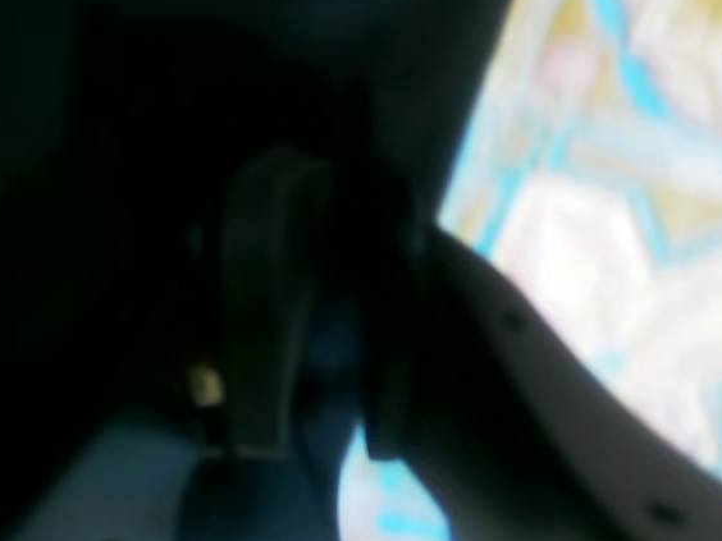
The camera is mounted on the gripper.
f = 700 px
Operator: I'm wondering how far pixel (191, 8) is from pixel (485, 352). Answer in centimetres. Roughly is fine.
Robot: 7 centimetres
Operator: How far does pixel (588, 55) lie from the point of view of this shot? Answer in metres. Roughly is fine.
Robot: 0.13 metres
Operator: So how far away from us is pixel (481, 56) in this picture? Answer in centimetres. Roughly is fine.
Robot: 12 centimetres
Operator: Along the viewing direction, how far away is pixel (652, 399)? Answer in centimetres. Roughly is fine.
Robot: 15 centimetres
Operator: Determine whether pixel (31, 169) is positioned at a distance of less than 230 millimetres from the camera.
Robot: yes
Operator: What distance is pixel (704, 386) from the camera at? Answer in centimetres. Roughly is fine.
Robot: 15 centimetres
